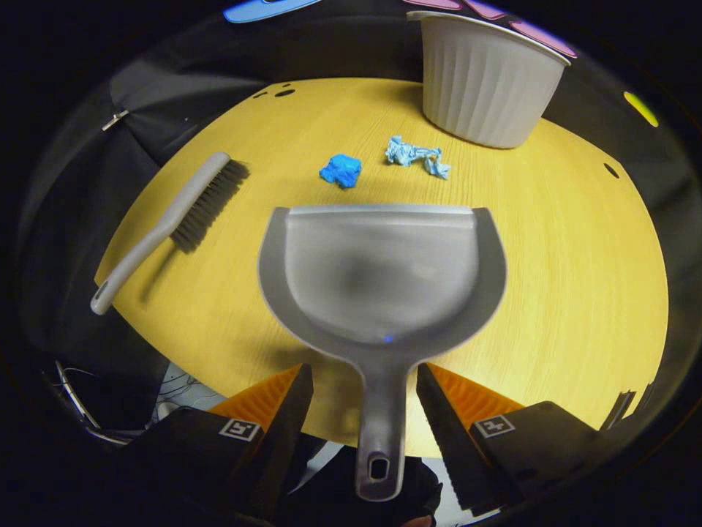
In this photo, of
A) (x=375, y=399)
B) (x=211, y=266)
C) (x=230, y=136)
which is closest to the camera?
(x=375, y=399)

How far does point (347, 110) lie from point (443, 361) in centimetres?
43.7

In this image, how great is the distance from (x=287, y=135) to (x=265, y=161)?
7.1cm

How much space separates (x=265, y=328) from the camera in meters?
0.202

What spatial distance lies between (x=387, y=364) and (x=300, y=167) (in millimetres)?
270

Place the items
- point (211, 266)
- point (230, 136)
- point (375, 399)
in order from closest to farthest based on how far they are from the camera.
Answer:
point (375, 399) → point (211, 266) → point (230, 136)

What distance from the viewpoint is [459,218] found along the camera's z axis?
0.640 feet

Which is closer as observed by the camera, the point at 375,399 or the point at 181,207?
the point at 375,399

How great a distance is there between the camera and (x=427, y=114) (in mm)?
279

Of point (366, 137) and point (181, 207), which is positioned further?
point (366, 137)

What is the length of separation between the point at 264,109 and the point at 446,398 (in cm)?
59.1

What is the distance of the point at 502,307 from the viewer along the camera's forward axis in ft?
0.588

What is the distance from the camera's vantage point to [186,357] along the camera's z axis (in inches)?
7.74

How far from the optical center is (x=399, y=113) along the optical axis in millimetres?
311

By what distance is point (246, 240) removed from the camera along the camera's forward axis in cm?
24.1

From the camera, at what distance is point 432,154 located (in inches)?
9.35

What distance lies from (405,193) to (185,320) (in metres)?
0.299

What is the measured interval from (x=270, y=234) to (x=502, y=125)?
1.046ft

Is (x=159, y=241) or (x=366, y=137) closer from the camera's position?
(x=159, y=241)

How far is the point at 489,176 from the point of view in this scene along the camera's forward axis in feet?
0.789

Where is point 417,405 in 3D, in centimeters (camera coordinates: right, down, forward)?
(5.5, 13.6, 15.8)

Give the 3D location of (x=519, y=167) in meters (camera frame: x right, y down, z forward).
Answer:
(0.236, -0.156, 0.242)

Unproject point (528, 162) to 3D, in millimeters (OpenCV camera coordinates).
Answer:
(263, -174, 244)
